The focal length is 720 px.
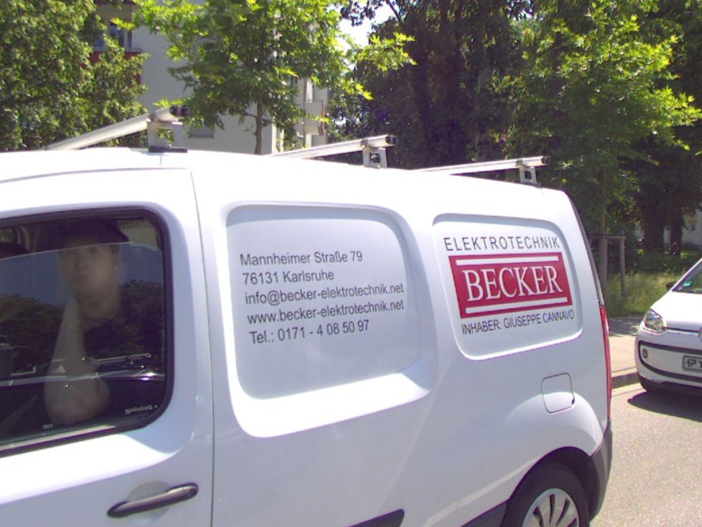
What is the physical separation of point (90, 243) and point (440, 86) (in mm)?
14814

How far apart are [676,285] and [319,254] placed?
6.12m

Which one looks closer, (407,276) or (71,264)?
(71,264)

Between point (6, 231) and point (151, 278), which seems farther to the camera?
point (151, 278)

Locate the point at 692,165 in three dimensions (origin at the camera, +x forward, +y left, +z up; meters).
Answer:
(24.93, -11.79, 3.28)

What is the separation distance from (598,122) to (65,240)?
1280cm

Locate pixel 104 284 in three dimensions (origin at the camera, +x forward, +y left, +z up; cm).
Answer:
(200, 69, -5)

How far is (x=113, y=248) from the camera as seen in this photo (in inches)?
79.6

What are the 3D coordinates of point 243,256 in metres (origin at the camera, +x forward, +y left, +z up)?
(2.06, 0.31, 0.02)

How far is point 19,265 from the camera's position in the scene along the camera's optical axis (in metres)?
1.62

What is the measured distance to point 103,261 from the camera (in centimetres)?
197

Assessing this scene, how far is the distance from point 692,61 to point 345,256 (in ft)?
85.4

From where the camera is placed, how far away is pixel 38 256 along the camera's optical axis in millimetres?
1679

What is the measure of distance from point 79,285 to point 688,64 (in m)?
25.9

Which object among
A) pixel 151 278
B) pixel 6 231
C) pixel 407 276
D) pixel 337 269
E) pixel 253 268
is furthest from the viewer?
pixel 407 276

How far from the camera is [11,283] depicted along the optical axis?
66.7 inches

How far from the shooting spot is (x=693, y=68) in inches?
966

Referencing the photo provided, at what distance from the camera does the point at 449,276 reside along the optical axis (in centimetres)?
262

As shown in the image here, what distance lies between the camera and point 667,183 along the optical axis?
2809cm

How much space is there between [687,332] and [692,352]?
187mm

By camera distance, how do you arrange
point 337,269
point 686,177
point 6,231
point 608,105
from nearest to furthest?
point 6,231 → point 337,269 → point 608,105 → point 686,177

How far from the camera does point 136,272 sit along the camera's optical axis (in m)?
2.03

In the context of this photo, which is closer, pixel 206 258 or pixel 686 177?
pixel 206 258
